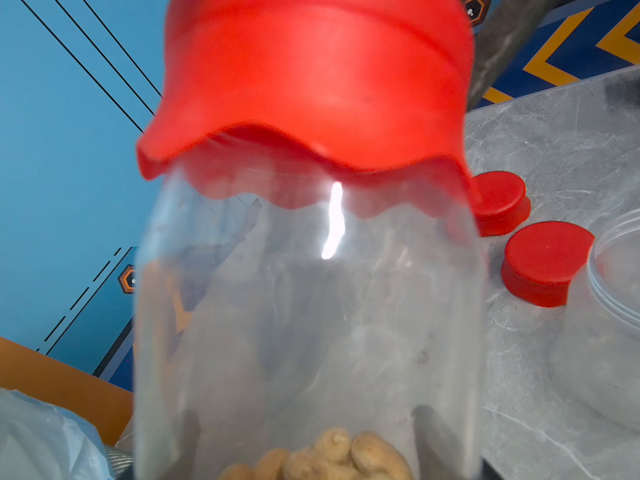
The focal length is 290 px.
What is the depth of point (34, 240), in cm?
37.8
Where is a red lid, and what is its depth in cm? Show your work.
Pixel: (547, 250)
Endpoints: (524, 299), (560, 222)
Size in pixels = √((560 - 524)² + (299 - 222)²) = 85 px
True size ≈ 7.2 cm
Distance from the camera = focal length × true size / size in pixels = 290 × 7.2 / 85 = 24.6 cm
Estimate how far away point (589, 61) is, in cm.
42.9
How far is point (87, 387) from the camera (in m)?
0.42
